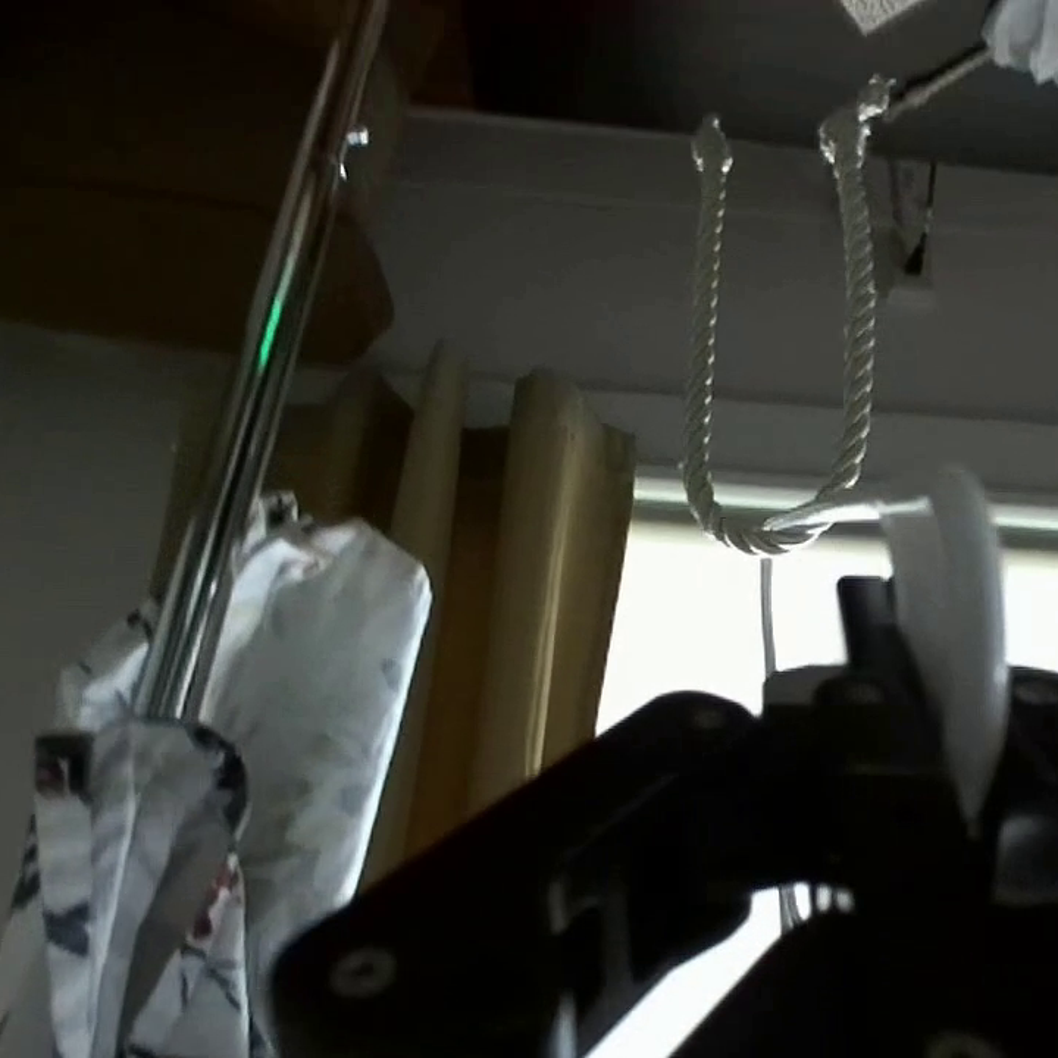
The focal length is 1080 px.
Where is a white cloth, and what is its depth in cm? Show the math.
Position in the image: (199, 832)
Edge pixels: (37, 756), (364, 841)
Size in the image = sqrt((364 - 37)^2 + (841 - 756)^2) = 338 px
Real size ≈ 12.3 cm
Distance from the camera = focal length * real size / size in the image = 1080 * 12.3 / 338 = 39.3 cm
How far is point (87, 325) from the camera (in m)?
1.301
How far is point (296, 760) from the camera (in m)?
0.429
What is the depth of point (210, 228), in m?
1.184
